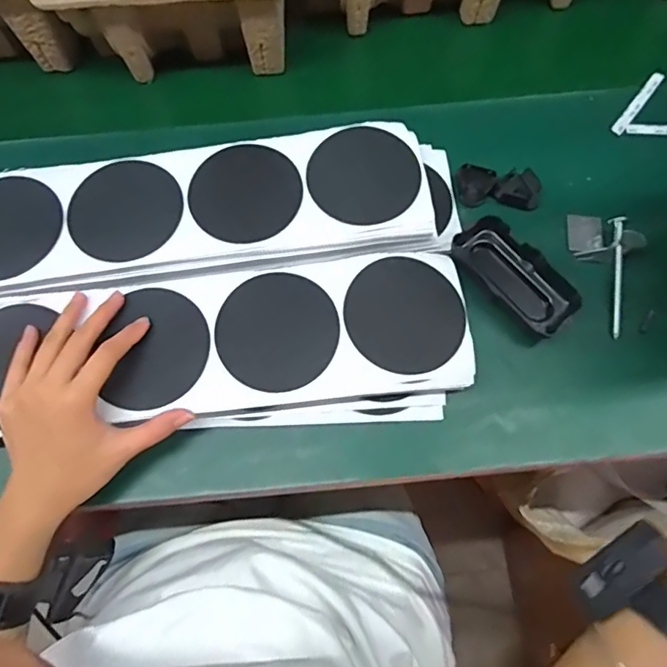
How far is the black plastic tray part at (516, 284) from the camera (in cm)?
44.2
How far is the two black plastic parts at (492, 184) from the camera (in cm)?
48.4
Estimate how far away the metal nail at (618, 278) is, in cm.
44.2
